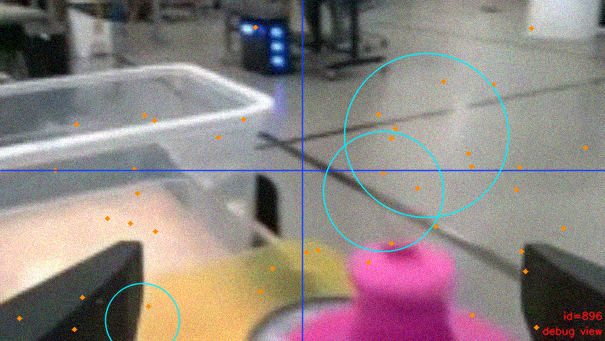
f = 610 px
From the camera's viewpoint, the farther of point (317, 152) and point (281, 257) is point (317, 152).
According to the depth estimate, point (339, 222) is 2.53 metres from the camera.
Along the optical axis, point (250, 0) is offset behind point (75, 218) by 4.76 metres.
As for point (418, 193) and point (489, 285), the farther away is point (418, 193).
